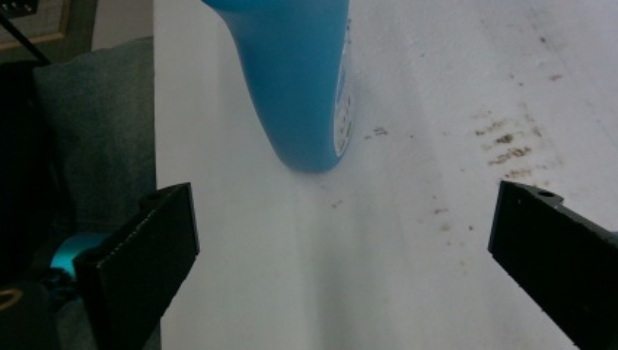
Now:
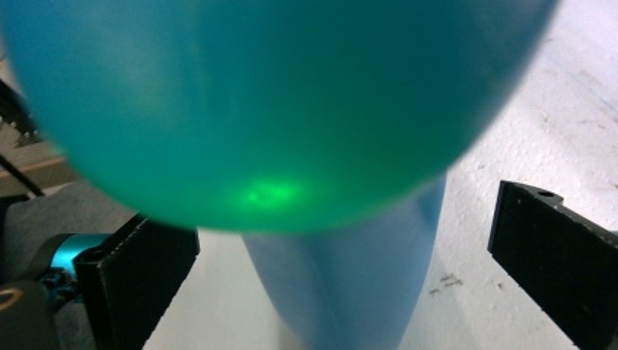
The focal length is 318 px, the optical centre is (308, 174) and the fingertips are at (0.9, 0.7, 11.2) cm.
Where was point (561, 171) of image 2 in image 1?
[479, 64]
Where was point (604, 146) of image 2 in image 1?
[516, 46]
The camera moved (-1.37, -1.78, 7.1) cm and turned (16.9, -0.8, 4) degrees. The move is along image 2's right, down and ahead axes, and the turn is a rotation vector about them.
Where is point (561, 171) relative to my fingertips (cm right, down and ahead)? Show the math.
Match in image 1: (479, 64)
Lens distortion: small
With the camera's turn undone = (479, 64) rotated by (-16.9, 0.8, -4) degrees = (470, 150)
Disparity in x = 470 - 561 = -91 px
Pixels from centre = 470 - 308 = 162 px
Depth = (focal length × move right - pixels from centre × move ahead) / disparity = (318 × (-1.37) - 162 × 7.1) / (-91) = (-435.66 - 1150.2) / (-91) = -1585.86 / (-91) = 17.4 cm
Right of the camera ≈ 14.0 cm
Down from the camera ≈ -0.2 cm
Offset = (right, down, depth) - fingertips = (14.0, -0.2, 17.4) - (0.9, 0.7, 11.2) = (13.1, -0.9, 6.2) cm
Between the fingers? no
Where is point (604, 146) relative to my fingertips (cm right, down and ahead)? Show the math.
Match in image 1: (516, 46)
Lens distortion: small
With the camera's turn undone = (516, 46) rotated by (-16.9, 0.8, -4) degrees = (501, 132)
Disparity in x = 501 - 604 = -103 px
Pixels from centre = 501 - 308 = 193 px
Depth = (focal length × move right - pixels from centre × move ahead) / disparity = (318 × (-1.37) - 193 × 7.1) / (-103) = (-435.66 - 1370.3) / (-103) = -1805.96 / (-103) = 17.5 cm
Right of the camera = (x - centre x) × depth / focal length = (604 - 308) × 17.5 / 318 = 16.3 cm
Down from the camera = (y - centre y) × depth / focal length = (146 - 174) × 17.5 / 318 = -1.5 cm
Offset = (right, down, depth) - fingertips = (16.3, -1.5, 17.5) - (0.9, 0.7, 11.2) = (15.4, -2.2, 6.3) cm
Between the fingers? no
